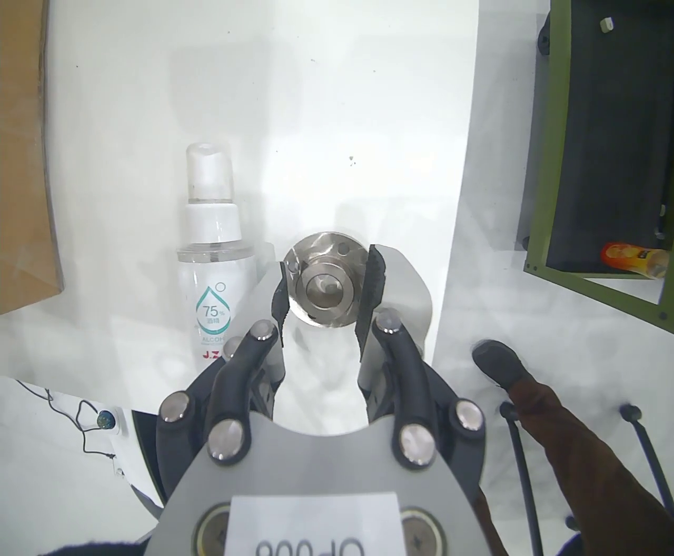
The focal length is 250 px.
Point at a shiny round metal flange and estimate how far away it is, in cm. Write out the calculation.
Position in the image: (326, 265)
Endpoints: (315, 325), (329, 232)
Apparent size = √((329 - 315)² + (325 - 232)²) = 94 px
Actual size ≈ 4.9 cm
Distance = focal length × actual size / apparent size = 250 × 4.9 / 94 = 13.0 cm
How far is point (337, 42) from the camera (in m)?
0.120
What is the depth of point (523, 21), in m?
0.560
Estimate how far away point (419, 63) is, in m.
0.117
